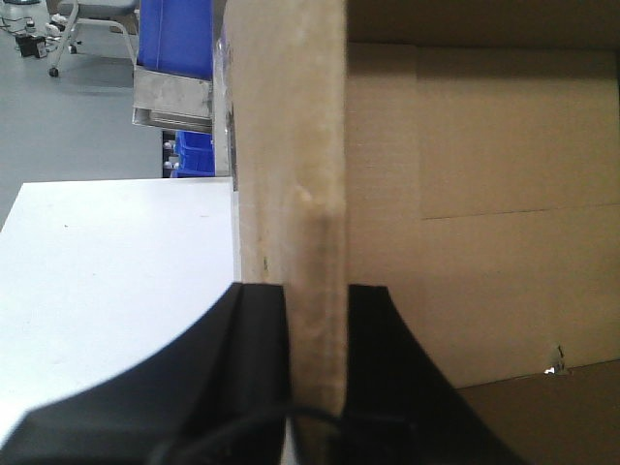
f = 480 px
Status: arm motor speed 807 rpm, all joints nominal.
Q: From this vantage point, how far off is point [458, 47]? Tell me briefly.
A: About 0.359 m.
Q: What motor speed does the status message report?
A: 807 rpm
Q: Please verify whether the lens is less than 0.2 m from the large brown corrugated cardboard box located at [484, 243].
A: No
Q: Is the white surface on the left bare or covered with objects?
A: Mostly bare
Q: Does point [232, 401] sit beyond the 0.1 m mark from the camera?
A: No
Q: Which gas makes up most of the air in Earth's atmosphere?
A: Nitrogen makes up most of the air in Earth's atmosphere.
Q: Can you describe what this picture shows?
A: A close-up of brown cardboard beside a white surface, with dark gripper parts at the bottom and a grey floor, a chair and blue items in the background.
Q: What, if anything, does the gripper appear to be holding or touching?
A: It appears to be gripping the edge of a piece of brown cardboard.
